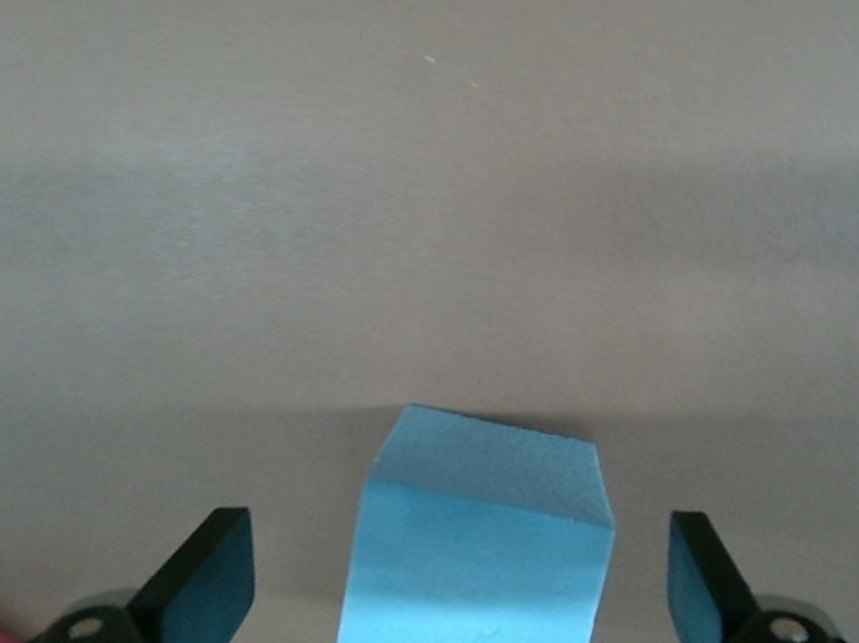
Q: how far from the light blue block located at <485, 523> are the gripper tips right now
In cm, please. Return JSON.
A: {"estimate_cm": 1.0}
